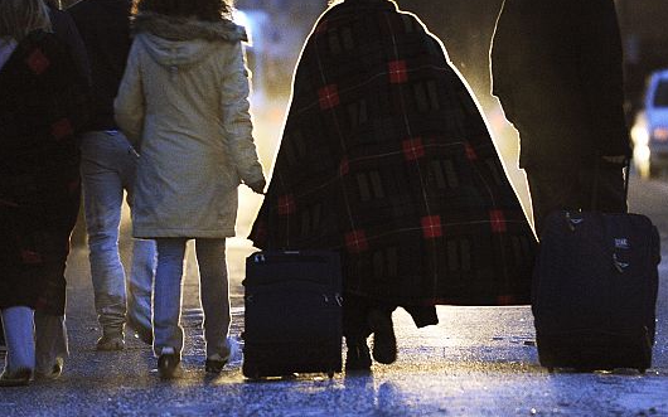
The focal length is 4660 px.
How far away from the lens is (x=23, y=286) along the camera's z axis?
18695 mm

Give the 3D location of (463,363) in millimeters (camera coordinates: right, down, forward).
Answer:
(539, 647, 19454)

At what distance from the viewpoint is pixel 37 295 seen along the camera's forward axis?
1877cm

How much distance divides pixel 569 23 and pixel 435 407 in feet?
11.2

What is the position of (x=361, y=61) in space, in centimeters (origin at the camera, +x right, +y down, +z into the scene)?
(11, -58, 1821)

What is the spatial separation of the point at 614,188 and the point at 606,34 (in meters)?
0.64

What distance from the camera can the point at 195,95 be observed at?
18.4 metres

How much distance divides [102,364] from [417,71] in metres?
2.57

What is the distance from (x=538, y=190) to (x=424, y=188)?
99 cm

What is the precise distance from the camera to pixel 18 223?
1882 centimetres

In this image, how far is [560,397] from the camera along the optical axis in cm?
1620

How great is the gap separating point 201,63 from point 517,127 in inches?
58.2

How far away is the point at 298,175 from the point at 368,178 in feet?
1.02

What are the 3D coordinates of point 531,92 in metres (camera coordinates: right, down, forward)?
(0.80, -0.47, 18.92)

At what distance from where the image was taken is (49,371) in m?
19.1

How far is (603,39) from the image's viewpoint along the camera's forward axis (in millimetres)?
18716

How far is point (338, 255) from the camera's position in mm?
17676

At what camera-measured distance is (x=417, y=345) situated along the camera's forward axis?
69.8ft
